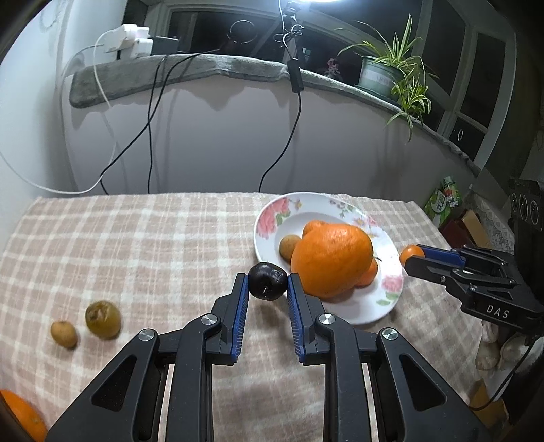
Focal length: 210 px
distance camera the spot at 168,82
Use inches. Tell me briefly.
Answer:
Estimated at 10.9 inches.
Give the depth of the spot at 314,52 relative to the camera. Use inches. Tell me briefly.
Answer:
Maybe 32.1 inches.
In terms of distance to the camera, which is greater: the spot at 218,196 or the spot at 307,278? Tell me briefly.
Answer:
Probably the spot at 218,196.
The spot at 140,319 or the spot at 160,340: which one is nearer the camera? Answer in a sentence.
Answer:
The closer one is the spot at 160,340.
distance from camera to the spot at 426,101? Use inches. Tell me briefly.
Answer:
11.2 inches from the camera.
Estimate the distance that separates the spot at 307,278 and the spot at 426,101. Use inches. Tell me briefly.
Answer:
Close to 17.5 inches.
